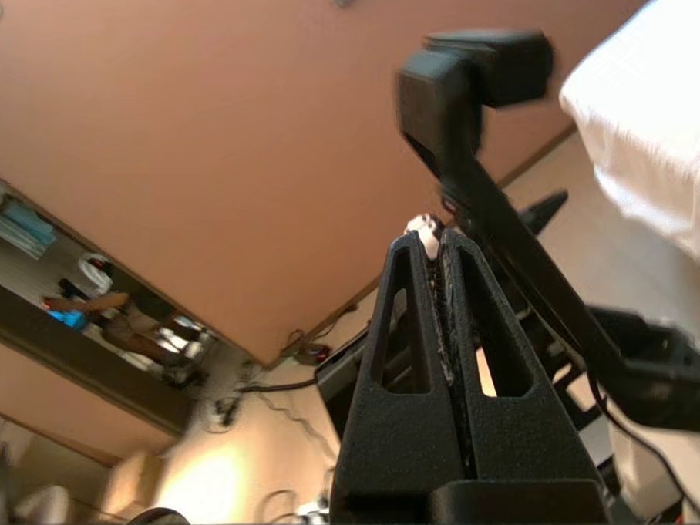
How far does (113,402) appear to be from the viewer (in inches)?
102.31

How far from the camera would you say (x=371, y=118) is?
2034mm

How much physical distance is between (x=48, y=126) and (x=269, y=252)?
94.5 cm

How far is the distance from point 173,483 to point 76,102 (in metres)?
1.977

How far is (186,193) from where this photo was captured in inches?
83.45

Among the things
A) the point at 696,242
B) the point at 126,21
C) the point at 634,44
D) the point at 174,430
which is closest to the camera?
the point at 696,242

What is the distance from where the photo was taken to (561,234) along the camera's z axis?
1762 mm

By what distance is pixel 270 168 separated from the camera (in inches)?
82.85

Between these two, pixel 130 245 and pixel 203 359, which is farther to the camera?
pixel 203 359

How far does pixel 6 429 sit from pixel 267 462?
1379 millimetres

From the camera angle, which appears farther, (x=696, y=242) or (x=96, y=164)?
(x=96, y=164)

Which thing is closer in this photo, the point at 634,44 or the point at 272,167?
the point at 634,44

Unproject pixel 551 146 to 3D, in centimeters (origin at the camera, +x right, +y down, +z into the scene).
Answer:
(90.9, -52.1, 214.9)

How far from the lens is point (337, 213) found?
2245 millimetres

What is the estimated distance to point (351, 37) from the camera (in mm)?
1873

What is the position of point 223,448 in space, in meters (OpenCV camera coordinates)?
(-0.627, 0.937, 2.554)

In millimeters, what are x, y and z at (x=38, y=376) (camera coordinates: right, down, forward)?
(-1448, 535, 2453)

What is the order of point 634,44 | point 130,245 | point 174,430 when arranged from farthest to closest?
point 174,430, point 130,245, point 634,44

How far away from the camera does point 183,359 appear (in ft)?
10.738

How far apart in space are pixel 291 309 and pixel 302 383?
0.368 meters

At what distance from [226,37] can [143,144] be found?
0.525 metres

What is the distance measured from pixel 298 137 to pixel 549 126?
1.088 meters

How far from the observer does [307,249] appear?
2.317 meters
